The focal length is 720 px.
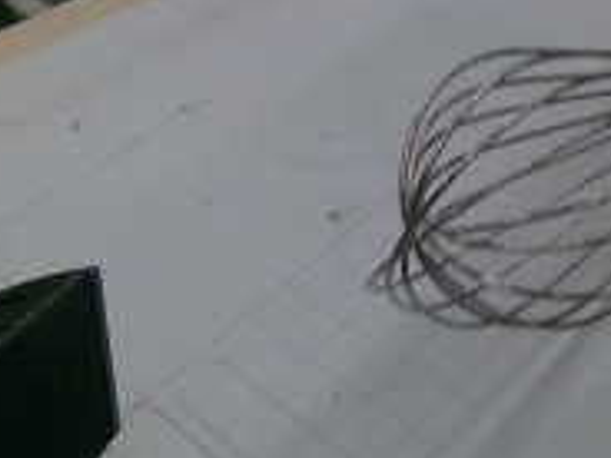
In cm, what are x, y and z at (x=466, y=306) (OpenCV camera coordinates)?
(5.8, 2.8, 25.5)

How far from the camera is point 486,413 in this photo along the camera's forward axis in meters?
0.221

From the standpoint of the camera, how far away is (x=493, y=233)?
0.280 meters

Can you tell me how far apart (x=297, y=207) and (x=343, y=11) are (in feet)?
0.598

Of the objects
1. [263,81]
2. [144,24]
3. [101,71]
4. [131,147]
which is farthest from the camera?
[144,24]

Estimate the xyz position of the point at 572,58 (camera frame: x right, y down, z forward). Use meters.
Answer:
(0.141, -0.090, 0.370)

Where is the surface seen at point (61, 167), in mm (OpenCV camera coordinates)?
(-113, -28, 353)

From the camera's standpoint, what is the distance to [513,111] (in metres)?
0.341

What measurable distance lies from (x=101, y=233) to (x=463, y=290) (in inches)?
6.00

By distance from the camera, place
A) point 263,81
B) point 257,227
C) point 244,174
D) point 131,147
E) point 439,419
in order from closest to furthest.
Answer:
point 439,419 → point 257,227 → point 244,174 → point 131,147 → point 263,81

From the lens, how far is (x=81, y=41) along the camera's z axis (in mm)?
451

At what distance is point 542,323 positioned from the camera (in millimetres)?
244

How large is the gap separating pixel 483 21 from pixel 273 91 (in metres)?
0.132

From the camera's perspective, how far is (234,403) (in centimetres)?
23.8

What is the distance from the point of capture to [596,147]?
0.314 metres

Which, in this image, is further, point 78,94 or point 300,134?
point 78,94

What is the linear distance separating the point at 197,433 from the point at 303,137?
16.1cm

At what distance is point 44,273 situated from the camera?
29.9cm

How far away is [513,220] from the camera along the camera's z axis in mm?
285

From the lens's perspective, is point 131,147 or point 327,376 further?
point 131,147

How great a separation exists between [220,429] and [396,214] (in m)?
0.116

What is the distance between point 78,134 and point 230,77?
0.273ft

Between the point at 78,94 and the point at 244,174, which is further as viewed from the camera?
the point at 78,94
